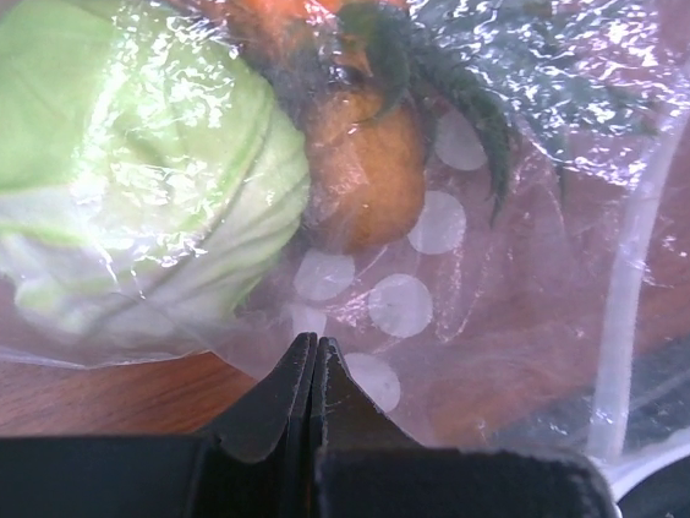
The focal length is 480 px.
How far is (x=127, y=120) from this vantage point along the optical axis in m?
0.104

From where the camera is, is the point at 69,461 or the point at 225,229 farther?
the point at 225,229

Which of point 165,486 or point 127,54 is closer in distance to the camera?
point 165,486

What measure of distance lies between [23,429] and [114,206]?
4.94 inches

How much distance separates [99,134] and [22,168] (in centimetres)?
1.7

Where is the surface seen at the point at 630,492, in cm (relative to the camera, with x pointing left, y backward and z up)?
(-16.9, -27.6, -13.8)

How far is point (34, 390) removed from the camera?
17.6cm

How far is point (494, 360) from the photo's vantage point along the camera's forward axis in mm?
272

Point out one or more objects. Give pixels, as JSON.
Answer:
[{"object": "zip-top bag", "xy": [532, 230]}]

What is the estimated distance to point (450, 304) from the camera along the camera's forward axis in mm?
254

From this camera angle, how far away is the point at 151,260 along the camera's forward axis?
0.109 metres

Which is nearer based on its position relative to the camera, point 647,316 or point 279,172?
point 279,172

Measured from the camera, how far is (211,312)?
132 mm

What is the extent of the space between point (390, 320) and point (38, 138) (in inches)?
6.81

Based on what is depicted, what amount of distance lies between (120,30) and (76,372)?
0.131 m

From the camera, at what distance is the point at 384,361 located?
23.9 cm

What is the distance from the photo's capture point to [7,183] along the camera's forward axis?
99mm

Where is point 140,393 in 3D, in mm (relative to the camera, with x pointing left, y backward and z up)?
(82, -189, -54)
